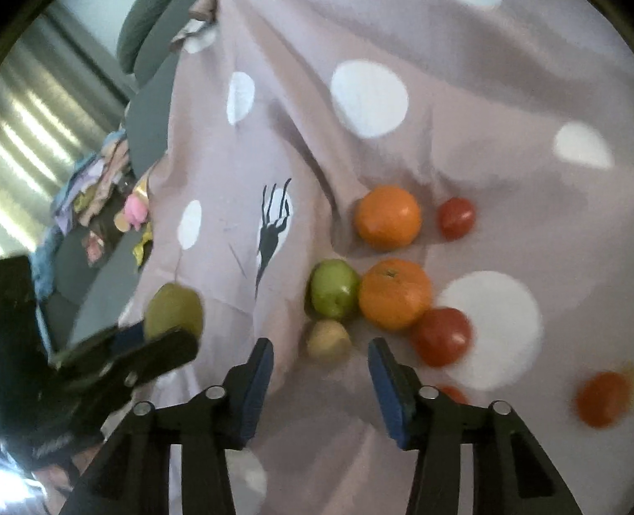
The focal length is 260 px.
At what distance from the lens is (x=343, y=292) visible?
14.5 centimetres

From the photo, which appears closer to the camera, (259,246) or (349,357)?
(349,357)

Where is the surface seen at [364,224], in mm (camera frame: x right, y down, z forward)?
(31, -22, 166)

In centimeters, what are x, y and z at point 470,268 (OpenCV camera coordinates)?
(9.5, 0.6, 14.0)

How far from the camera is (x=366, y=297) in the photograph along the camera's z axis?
132mm

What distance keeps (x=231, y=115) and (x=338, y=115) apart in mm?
149

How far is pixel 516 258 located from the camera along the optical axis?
4.93 inches

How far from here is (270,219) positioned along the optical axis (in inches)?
7.97

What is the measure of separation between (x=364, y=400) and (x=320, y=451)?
0.121 feet

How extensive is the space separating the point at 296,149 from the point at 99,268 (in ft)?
2.700

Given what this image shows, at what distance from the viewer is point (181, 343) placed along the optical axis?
0.332 ft

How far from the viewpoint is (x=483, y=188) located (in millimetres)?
148

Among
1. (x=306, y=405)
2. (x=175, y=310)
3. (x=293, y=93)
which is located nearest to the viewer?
(x=175, y=310)

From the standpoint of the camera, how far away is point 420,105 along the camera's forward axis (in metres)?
0.161

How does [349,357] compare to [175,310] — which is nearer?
[175,310]

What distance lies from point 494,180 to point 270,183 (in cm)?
17.5

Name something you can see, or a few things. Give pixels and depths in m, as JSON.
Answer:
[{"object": "green apple", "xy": [335, 288], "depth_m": 0.147}, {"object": "small yellowish fruit", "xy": [329, 341], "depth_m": 0.137}]

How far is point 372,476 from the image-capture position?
87 mm
